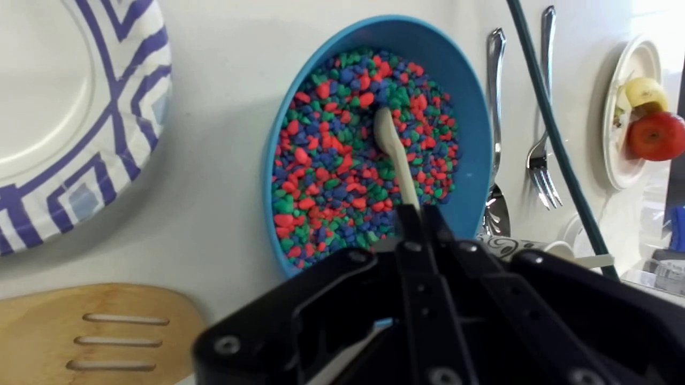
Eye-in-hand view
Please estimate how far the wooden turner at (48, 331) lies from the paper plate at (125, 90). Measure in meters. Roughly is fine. about 0.12 meters
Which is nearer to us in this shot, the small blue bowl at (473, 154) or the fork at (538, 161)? the small blue bowl
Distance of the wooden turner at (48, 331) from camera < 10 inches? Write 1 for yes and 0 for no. 1
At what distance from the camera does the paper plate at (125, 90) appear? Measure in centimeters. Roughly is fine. about 17 centimeters
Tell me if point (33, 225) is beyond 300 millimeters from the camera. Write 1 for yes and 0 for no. 0
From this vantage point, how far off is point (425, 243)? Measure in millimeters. about 136 millimeters
